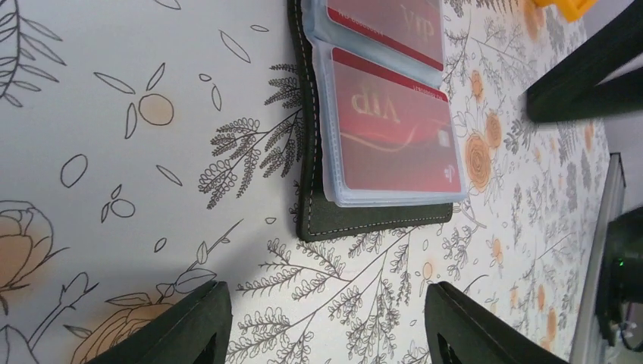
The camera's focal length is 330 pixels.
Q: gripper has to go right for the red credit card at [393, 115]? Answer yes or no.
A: yes
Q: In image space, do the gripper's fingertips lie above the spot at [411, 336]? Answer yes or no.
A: Yes.
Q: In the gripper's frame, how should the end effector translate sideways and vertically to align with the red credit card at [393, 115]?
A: 2.8 centimetres right, then 3.8 centimetres up.
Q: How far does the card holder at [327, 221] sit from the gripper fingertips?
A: approx 3.4 centimetres
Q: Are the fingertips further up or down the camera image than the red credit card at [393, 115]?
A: Down.
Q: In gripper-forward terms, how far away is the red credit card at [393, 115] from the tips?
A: 6.7 centimetres forward.
